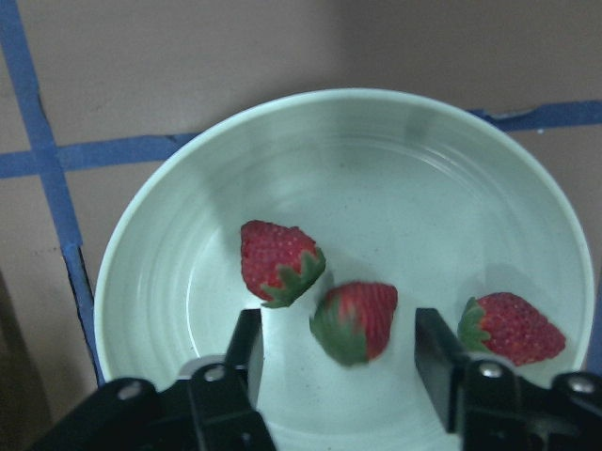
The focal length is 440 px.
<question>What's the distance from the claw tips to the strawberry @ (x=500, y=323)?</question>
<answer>~66 millimetres</answer>
